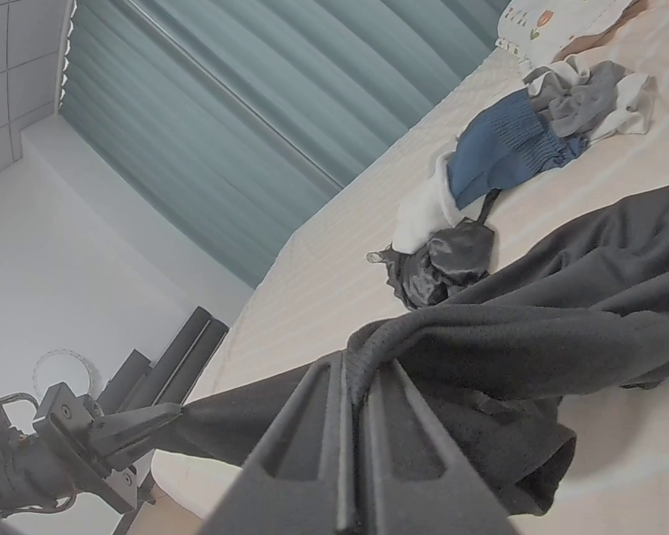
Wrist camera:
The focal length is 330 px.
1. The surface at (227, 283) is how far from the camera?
3.14 m.
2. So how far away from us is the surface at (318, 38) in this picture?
1.42 m.
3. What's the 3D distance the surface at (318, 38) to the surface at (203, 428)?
1.76 m.
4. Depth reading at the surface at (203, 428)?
0.21 m.
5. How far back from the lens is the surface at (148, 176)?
2.62 m.
